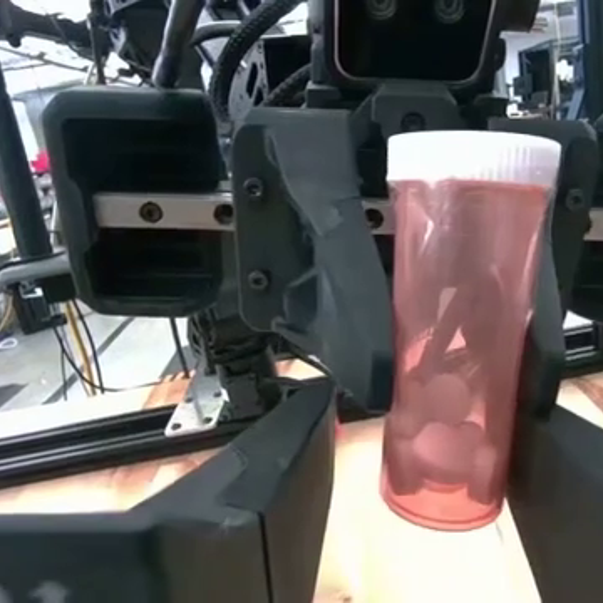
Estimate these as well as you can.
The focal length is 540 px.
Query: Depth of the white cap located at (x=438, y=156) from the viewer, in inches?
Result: 3.0 inches.
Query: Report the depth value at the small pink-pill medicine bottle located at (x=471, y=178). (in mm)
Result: 73 millimetres.
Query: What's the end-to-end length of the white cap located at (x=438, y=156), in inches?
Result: 1.0 inches.
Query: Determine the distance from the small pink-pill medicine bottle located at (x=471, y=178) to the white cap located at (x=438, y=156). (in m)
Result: 0.006 metres.
